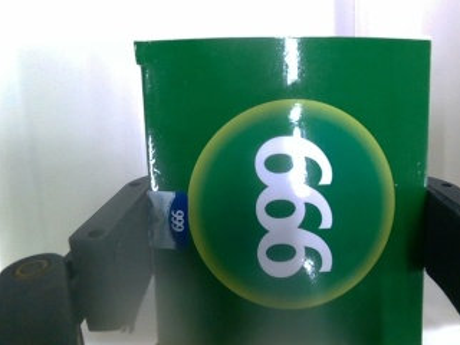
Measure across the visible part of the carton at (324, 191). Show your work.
Real span: about 7.1 cm
Opposite edges: (151, 191), (424, 191)
Apparent span = 424 - 151 = 273 px
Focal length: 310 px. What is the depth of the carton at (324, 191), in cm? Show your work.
Distance from the camera = focal length * real span / apparent span = 310 * 7.1 / 273 = 8.1 cm
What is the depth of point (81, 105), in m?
0.222
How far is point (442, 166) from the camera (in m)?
0.229
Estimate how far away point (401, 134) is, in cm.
7.8
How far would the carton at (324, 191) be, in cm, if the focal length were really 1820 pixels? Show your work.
Distance from the camera = focal length * real span / apparent span = 1820 * 7.1 / 273 = 47.3 cm
